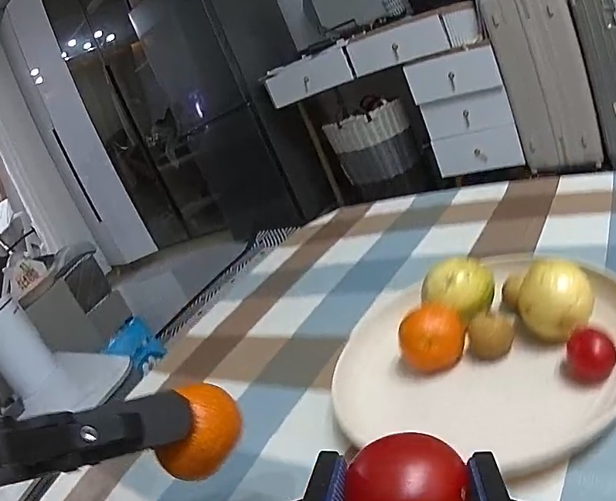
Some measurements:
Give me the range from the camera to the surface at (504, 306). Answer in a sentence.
From where the picture was taken, the surface at (504, 306) is about 0.32 meters away.
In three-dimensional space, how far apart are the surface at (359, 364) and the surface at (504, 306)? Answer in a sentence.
The 3D distance between the surface at (359, 364) and the surface at (504, 306) comes to 0.11 meters.
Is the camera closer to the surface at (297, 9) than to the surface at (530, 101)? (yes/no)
No
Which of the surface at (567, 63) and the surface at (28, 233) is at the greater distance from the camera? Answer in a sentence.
Of the two, the surface at (567, 63) and the surface at (28, 233), the farther is the surface at (28, 233).
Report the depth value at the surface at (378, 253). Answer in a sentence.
The z-distance from the camera to the surface at (378, 253) is 0.53 meters.
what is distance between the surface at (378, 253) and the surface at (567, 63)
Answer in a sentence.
In the real scene, the surface at (378, 253) and the surface at (567, 63) are separated by 1.57 meters, point to point.
